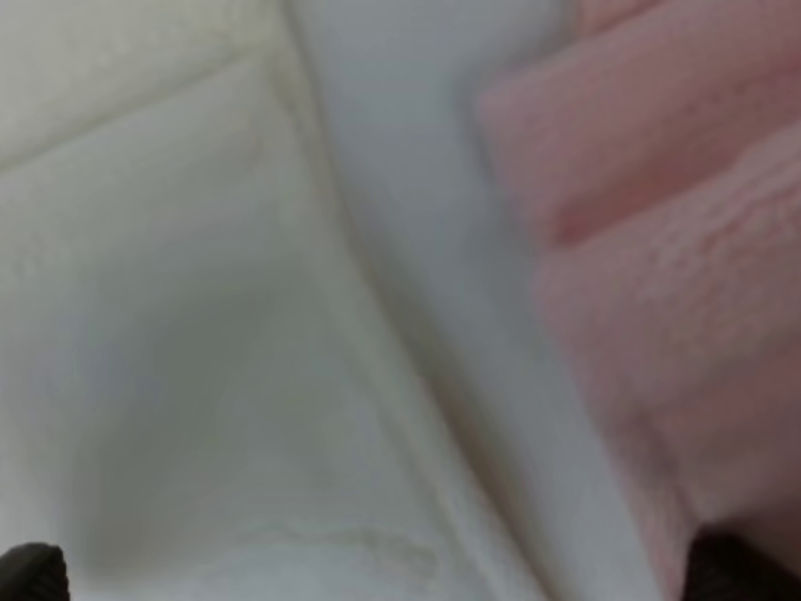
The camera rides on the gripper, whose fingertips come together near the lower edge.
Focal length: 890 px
What's the sideways correction so the jaws line up with the cloth seen at (130, 331)?
[a] right 33 mm [b] left 33 mm
=> b
What's the planar correction from the current tool axis to the pink towel seen at (653, 150)?
[a] left 32 mm / down 57 mm [b] right 32 mm / down 57 mm [c] left 32 mm / up 57 mm [d] right 32 mm / up 57 mm
=> d
Up or down, in the image from the gripper's camera, to point the fingers at the cloth seen at (130, 331)?
[a] down [b] up
=> b
how far forward must the claw go to be level with the cloth seen at (130, 331)
=> 9 mm
